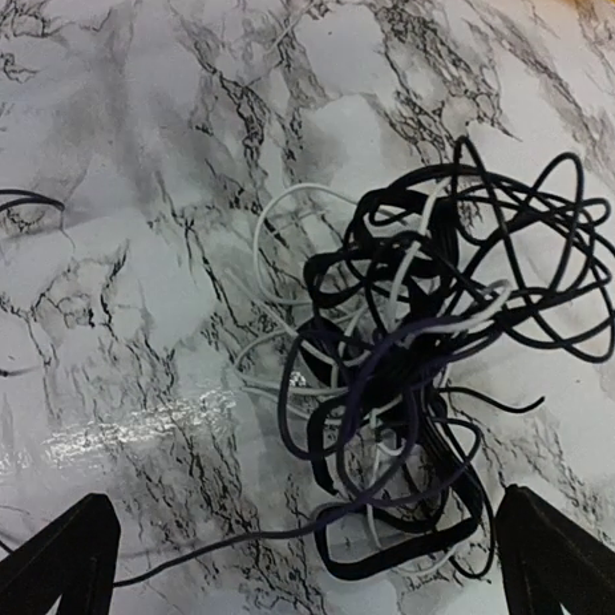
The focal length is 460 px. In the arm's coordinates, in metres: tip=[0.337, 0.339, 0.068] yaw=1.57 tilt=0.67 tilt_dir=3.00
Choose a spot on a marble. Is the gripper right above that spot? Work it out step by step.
Marble: pixel (161, 104)
Going straight down, the gripper lands at: (290, 477)
Offset right in the picture ≈ -0.053 m
Offset up in the picture ≈ 0.144 m
Picture right, in the arm's axes = (cos(yaw), sin(yaw)) = (cos(1.57), sin(1.57)) = (0.001, 1.000)
Picture up, in the arm's axes = (-sin(yaw), cos(yaw)) = (-1.000, 0.001)
Move = offset right × picture right + offset up × picture up = -0.053 × (0.001, 1.000) + 0.144 × (-1.000, 0.001) = (-0.144, -0.053) m
Goal = tip + move = (0.337, 0.339) + (-0.144, -0.053) = (0.193, 0.286) m
Distance to move = √((-0.144)² + (-0.053)²) = 0.153 m
Lined up (within 0.02 m)? 0.153 ≥ 0.02, so no
